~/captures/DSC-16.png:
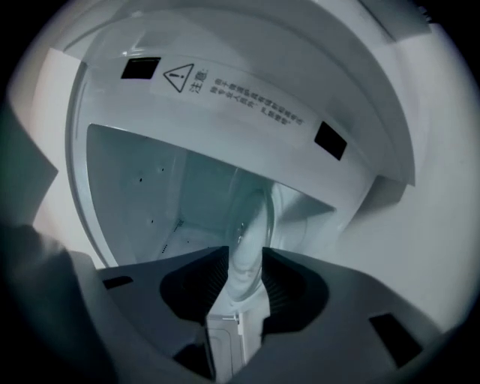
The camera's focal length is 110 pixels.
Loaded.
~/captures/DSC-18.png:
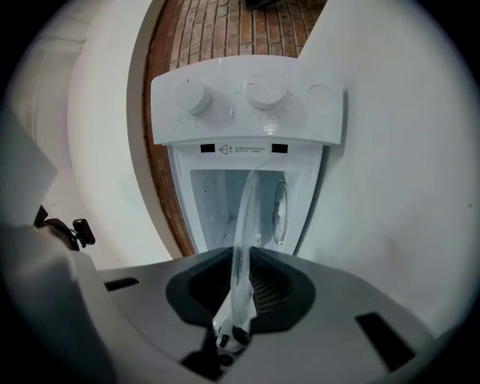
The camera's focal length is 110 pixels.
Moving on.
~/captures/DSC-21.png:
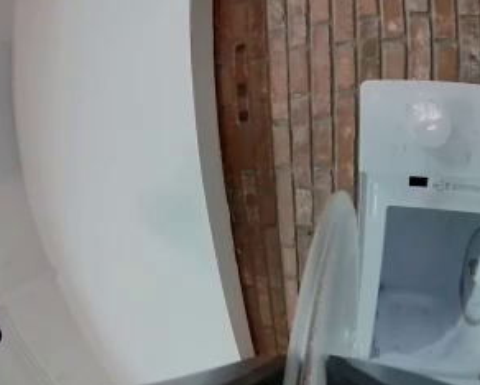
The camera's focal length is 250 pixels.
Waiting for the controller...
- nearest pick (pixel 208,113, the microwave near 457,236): the microwave near 457,236
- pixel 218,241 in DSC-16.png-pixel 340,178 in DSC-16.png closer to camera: pixel 340,178 in DSC-16.png
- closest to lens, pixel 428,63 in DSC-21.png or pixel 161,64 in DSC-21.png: pixel 428,63 in DSC-21.png
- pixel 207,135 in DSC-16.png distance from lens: 4.4 centimeters
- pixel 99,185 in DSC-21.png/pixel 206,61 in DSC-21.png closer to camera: pixel 206,61 in DSC-21.png
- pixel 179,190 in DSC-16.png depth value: 29.1 centimeters
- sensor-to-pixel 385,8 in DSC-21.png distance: 45.9 centimeters
